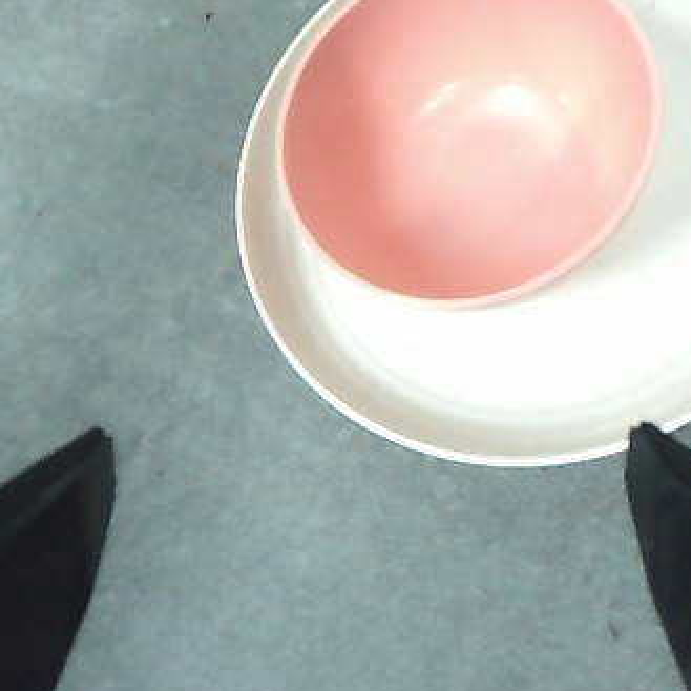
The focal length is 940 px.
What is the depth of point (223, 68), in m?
0.397
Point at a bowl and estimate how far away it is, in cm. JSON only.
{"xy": [471, 116], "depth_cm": 35.4}
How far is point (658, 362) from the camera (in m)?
0.299
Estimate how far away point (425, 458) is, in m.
0.316
